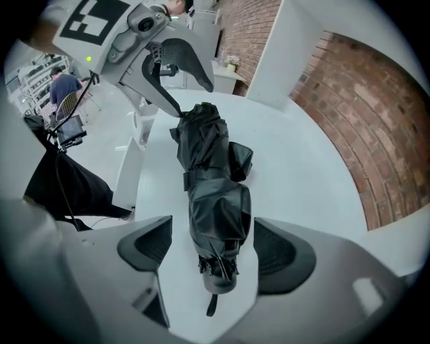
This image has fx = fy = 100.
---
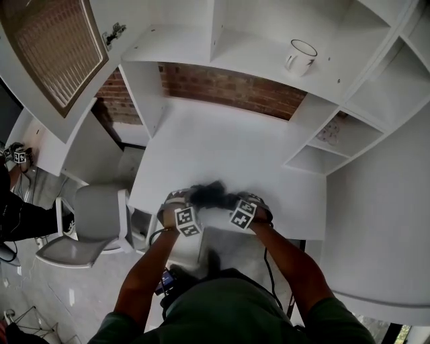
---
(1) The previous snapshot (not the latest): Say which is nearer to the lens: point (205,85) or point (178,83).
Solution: point (205,85)
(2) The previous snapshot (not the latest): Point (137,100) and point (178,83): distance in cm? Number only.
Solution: 254.8
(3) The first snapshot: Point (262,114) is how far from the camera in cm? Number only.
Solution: 37.3
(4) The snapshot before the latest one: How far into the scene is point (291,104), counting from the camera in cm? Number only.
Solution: 39.8
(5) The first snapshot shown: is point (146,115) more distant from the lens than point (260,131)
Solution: yes
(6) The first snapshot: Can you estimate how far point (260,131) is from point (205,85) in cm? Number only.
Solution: 24.5
